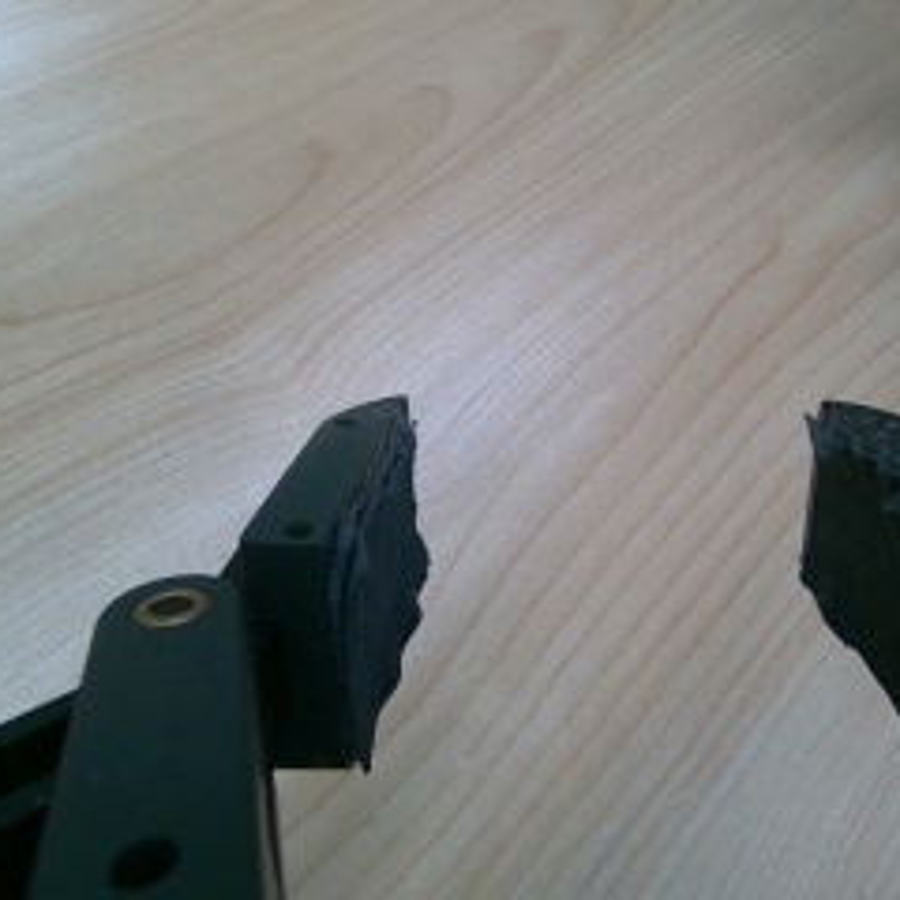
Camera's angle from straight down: 27°
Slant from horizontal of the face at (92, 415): 0°
